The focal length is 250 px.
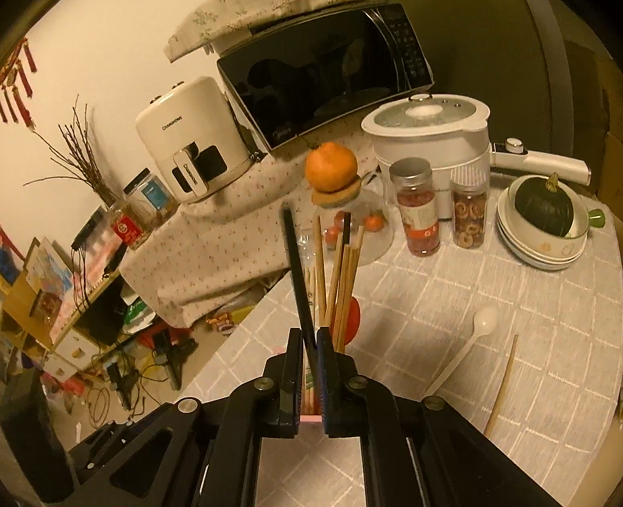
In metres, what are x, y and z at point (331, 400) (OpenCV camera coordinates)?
(0.006, 0.046, 0.067)

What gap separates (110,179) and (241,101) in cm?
65.0

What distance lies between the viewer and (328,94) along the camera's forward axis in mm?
446

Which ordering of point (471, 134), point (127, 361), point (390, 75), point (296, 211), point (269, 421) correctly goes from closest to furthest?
point (269, 421) → point (471, 134) → point (390, 75) → point (296, 211) → point (127, 361)

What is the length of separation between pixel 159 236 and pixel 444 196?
661 millimetres

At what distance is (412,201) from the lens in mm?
306

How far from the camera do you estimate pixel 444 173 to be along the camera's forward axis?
1.042ft

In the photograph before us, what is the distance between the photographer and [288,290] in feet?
1.45

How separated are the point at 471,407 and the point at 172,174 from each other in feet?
2.35

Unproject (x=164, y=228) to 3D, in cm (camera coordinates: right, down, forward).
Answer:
(-39.0, -7.3, 57.4)

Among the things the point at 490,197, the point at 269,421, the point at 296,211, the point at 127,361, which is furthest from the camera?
the point at 127,361

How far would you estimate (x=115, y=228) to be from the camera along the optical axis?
1.754ft

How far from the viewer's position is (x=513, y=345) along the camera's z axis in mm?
212

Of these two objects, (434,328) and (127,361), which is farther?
(127,361)

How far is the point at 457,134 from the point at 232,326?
71.3cm

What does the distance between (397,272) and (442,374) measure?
17.6 centimetres

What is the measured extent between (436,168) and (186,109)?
51.7 cm

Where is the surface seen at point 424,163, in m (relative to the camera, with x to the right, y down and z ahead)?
(0.147, -0.121, 0.288)

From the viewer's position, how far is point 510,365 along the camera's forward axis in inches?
7.84

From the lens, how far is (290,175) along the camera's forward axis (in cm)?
57.0

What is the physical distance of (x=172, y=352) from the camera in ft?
2.39

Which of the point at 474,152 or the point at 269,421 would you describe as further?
the point at 474,152

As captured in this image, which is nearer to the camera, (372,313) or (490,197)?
(372,313)
